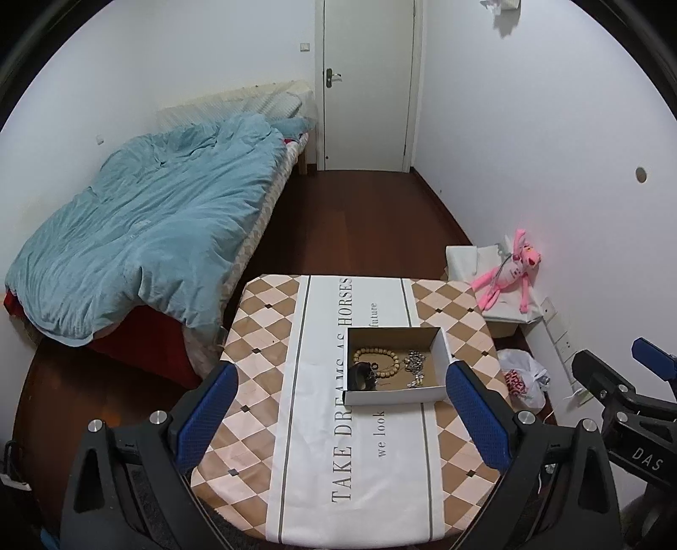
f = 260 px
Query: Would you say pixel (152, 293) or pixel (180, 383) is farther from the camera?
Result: Pixel (180, 383)
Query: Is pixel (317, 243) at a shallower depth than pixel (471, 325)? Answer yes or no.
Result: No
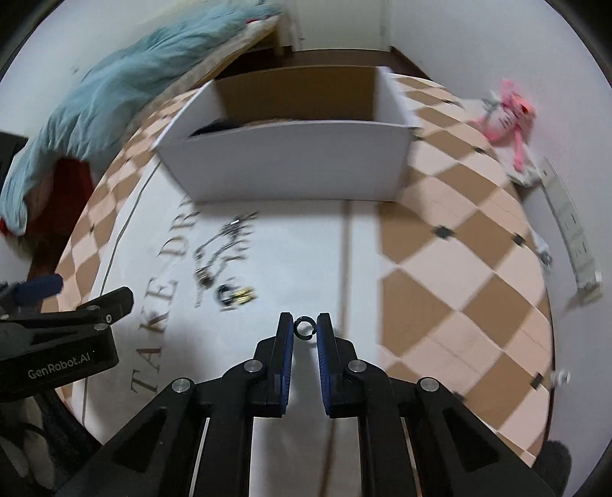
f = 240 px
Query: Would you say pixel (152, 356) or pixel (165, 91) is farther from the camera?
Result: Pixel (165, 91)
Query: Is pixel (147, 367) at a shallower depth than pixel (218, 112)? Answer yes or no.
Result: Yes
